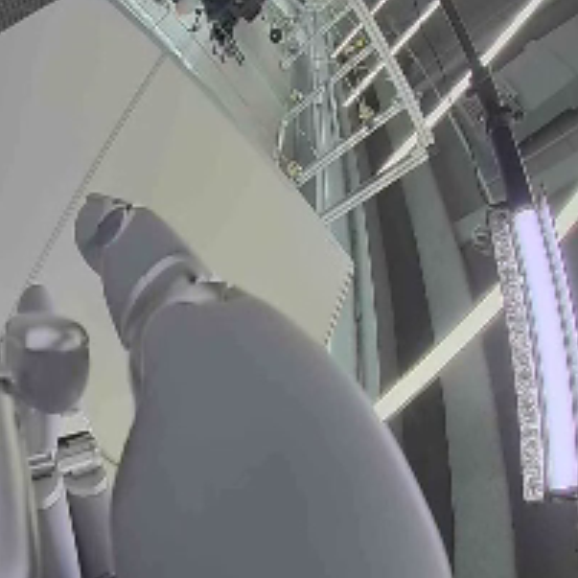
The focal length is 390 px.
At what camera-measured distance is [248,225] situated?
1.34 meters

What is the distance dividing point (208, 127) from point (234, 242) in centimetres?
32.3

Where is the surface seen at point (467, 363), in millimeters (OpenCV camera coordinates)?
(1255, 368, 2645)

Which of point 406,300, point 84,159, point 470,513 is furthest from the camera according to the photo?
point 406,300

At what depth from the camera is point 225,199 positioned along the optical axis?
129.7 cm

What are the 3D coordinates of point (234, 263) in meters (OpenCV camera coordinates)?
(-0.182, -0.070, 1.317)

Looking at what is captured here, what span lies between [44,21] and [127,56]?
28.6 cm

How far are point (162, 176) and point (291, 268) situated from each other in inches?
20.41

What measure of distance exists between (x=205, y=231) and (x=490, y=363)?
7.170 feet

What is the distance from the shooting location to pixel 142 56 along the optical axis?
3.804 ft

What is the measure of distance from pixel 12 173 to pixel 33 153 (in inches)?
3.12

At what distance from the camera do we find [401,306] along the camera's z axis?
2.90 metres

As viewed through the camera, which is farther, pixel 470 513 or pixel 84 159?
pixel 470 513

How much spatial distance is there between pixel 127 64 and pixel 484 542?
8.513 feet

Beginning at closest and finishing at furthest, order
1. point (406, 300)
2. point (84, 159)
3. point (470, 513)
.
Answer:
point (84, 159) < point (470, 513) < point (406, 300)

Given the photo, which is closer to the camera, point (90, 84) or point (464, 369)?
point (90, 84)

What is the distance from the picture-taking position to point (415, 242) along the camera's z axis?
3.11 meters

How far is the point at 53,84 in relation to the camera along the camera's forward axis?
0.99 meters

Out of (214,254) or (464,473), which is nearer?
(214,254)

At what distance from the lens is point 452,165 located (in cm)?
329.9

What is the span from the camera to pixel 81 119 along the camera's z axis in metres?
1.05

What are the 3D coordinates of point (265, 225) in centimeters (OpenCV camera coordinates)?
(-7.6, -17.5, 136.6)

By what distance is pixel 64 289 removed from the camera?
0.99m
